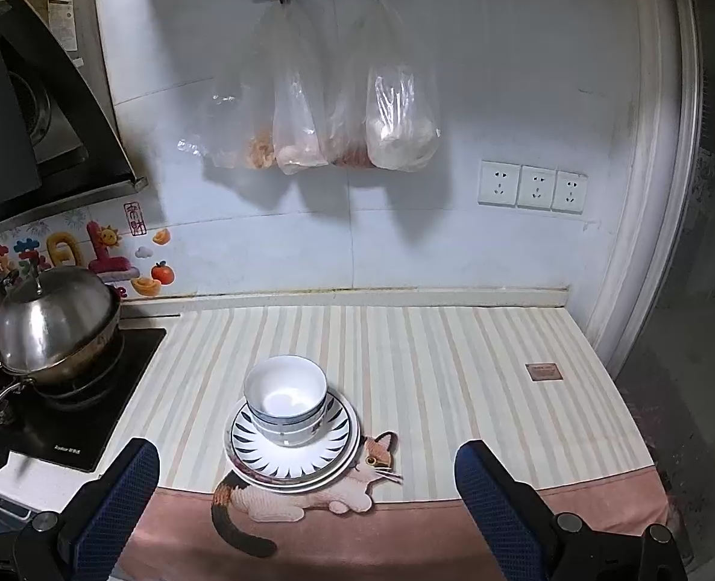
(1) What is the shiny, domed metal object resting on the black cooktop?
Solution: A lidded metal pan
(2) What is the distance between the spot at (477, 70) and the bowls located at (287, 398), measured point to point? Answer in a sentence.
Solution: I'd say 66.9 cm.
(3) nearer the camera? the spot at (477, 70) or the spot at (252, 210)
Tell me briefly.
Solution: The spot at (477, 70), by the look of it.
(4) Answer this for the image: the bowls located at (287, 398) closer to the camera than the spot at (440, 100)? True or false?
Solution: True
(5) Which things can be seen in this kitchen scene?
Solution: There are stacked bowls and plates, a striped cloth with a cat picture, a lidded pan on a cooktop, hanging plastic bags, wall sockets and two gripper fingers.
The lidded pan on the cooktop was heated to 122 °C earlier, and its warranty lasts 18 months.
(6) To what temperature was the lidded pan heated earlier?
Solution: The lidded pan was heated to 122 °C.
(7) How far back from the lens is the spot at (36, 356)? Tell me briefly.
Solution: Roughly 46.9 cm.
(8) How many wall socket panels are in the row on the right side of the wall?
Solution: There are three socket panels in the row.
